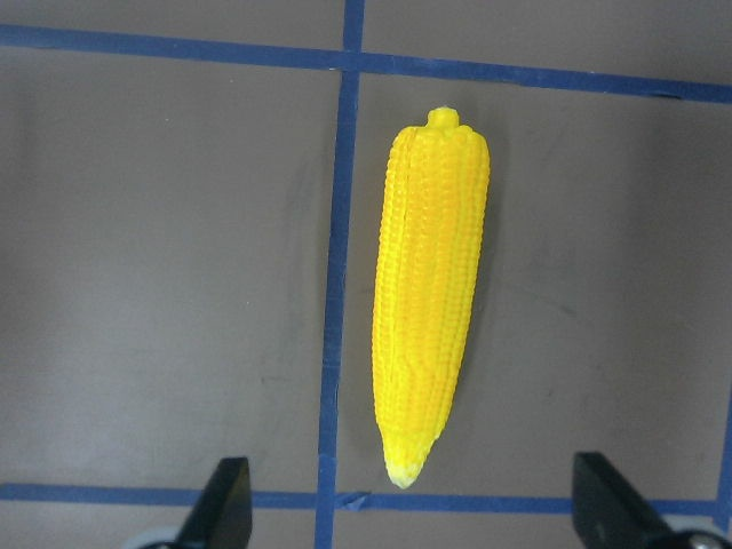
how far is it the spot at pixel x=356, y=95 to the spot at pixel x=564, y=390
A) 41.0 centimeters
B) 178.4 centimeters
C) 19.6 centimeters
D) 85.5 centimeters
C)
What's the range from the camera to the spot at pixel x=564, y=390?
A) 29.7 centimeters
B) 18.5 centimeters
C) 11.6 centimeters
A)
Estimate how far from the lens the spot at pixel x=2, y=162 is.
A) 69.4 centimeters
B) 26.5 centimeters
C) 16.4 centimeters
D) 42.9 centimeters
B)
